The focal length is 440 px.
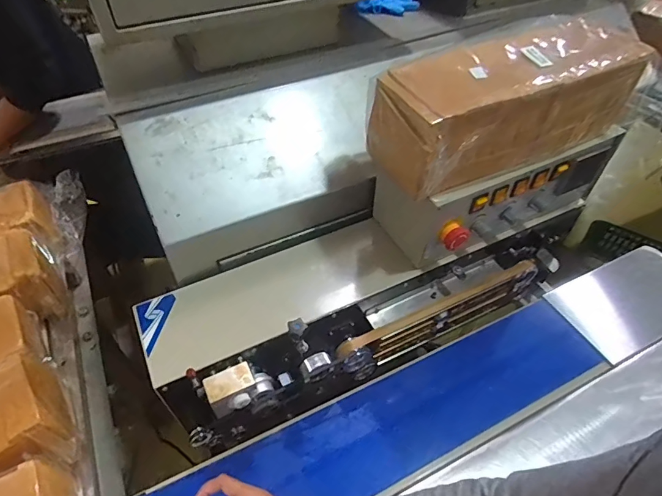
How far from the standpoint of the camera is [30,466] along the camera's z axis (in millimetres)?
502

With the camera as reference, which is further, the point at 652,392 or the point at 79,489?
the point at 652,392

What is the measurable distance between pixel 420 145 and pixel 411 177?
6.5cm

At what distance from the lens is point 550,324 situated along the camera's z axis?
72.5cm

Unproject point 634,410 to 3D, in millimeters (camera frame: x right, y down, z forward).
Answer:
(444, 239, 649)

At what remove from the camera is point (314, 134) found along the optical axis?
0.681 meters

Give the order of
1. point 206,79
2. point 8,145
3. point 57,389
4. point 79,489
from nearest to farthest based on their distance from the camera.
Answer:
point 79,489
point 57,389
point 206,79
point 8,145

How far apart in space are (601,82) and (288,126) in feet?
1.346

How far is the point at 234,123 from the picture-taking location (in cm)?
64.7

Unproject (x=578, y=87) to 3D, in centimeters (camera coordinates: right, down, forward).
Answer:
(29.1, -18.9, 52.9)

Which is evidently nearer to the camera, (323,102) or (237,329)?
(323,102)

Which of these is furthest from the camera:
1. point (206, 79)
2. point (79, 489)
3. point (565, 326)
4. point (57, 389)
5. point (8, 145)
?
point (8, 145)

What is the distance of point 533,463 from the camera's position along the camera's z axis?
1.933 feet

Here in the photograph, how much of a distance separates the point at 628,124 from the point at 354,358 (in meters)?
0.519

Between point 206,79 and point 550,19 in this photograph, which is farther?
point 206,79

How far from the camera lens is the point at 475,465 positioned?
588mm

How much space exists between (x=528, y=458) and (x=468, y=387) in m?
0.128

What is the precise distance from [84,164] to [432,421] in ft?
3.962

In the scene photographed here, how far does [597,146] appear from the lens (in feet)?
2.031

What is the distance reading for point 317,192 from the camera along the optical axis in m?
0.658

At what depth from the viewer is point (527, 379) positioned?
0.693 meters

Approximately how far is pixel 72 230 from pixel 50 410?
430 mm

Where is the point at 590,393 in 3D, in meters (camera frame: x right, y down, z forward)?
(0.382, 0.214, 0.650)
